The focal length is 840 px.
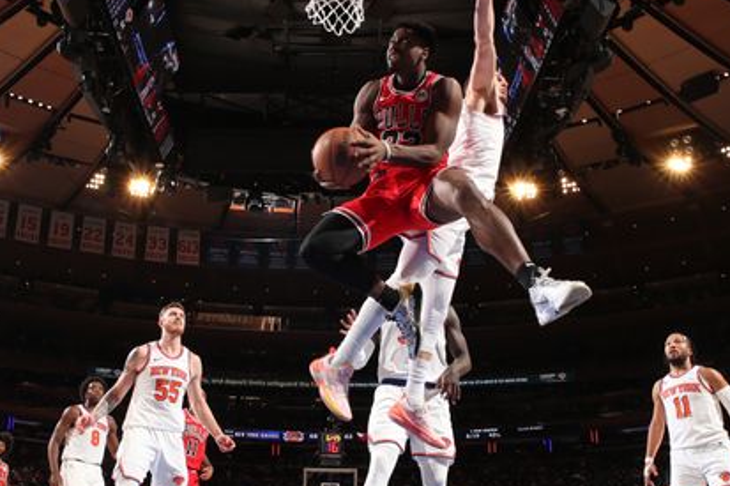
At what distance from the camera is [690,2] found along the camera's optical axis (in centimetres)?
1611

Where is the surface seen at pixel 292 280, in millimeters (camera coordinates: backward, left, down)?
(-35854, 3160, 1613)

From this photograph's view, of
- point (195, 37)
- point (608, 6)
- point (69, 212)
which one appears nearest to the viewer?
point (608, 6)

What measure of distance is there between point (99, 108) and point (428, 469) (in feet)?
27.5

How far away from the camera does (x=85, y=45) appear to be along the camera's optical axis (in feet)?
36.3

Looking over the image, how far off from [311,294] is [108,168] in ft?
44.6

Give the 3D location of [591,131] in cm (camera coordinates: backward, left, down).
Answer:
(-2290, -605, -298)

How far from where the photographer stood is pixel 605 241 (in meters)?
32.6

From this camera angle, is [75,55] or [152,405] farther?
[75,55]

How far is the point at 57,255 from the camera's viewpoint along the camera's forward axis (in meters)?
32.6

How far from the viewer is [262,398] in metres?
37.6

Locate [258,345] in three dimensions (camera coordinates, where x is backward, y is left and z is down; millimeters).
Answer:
(-36455, 4703, 4525)

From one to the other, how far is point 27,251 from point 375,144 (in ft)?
100

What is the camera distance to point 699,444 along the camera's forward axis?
24.6 feet

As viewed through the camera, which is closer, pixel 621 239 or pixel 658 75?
pixel 658 75

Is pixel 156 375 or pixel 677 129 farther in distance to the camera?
pixel 677 129

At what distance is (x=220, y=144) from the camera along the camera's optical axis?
44.9 ft

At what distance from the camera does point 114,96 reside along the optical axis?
12109mm

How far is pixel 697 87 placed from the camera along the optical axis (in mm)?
19354

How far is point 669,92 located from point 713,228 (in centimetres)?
1438

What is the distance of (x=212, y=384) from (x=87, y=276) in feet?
23.5

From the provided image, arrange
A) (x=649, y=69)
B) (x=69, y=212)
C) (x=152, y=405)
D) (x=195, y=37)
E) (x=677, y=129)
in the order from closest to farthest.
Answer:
1. (x=152, y=405)
2. (x=195, y=37)
3. (x=649, y=69)
4. (x=677, y=129)
5. (x=69, y=212)

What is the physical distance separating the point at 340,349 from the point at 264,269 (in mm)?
29268
